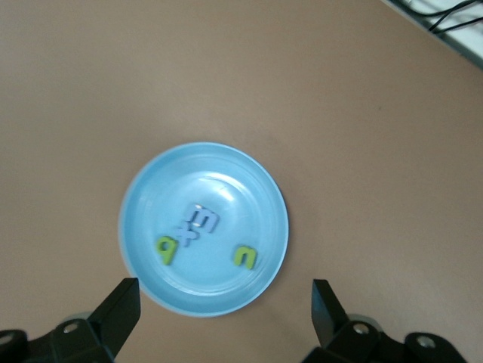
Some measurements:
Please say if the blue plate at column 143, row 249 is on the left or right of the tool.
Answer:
left
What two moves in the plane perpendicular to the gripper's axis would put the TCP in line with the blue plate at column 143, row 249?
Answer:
left by 113mm, down by 34mm
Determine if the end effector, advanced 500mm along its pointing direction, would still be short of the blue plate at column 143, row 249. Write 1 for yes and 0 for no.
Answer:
0
